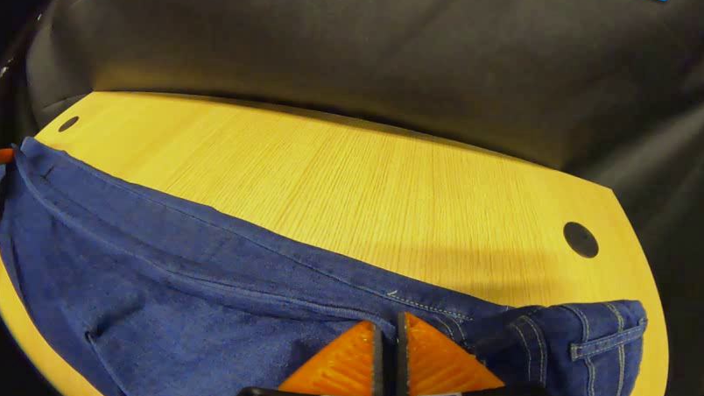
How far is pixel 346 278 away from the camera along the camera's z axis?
0.604 ft

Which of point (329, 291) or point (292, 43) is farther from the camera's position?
point (292, 43)

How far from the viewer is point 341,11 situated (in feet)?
0.78

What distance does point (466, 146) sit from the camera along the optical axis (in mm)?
361

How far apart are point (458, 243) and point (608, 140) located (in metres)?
0.30

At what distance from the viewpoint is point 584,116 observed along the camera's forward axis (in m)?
0.26

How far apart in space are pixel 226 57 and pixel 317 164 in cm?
20.9

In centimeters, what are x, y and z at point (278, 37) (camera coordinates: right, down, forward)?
(-9.3, -20.9, 27.2)

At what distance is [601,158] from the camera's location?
0.972 ft

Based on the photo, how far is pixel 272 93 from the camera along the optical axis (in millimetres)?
336

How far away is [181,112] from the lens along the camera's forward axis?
36.5cm

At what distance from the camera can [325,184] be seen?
0.28m

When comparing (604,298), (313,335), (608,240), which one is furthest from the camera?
(608,240)

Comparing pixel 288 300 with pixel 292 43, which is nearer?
pixel 288 300

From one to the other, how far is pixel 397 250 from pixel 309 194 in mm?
103

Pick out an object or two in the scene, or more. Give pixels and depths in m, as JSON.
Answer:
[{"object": "jeans", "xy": [180, 287], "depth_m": 0.160}]

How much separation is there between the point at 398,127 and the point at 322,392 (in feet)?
1.11

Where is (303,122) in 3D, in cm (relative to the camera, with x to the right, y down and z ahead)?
(-6.7, -11.4, 36.5)
